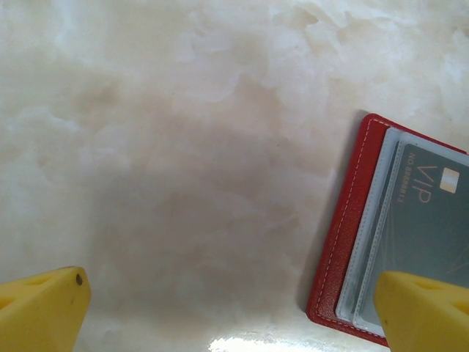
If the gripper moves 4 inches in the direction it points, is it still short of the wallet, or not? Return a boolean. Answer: false
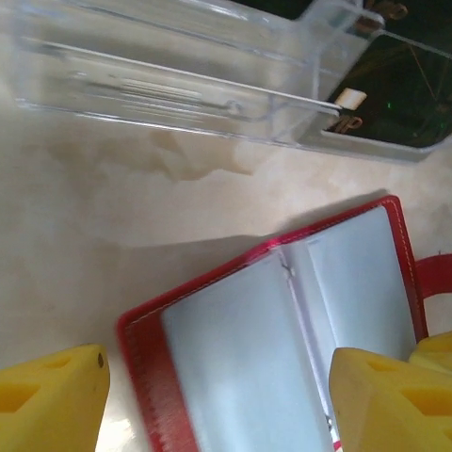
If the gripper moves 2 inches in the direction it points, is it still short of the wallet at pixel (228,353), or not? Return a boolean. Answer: false
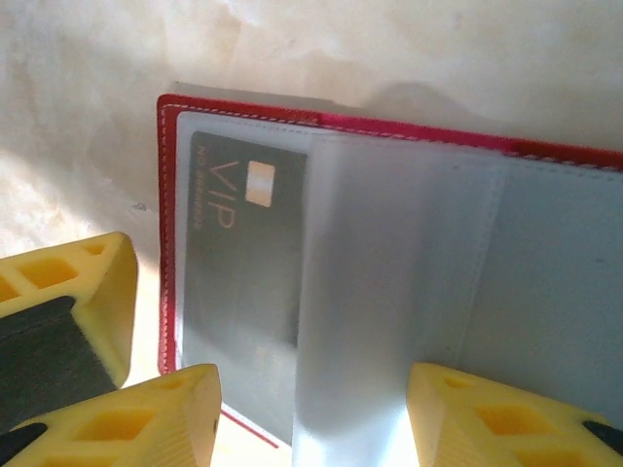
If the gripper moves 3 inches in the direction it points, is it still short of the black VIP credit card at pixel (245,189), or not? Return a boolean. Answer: false
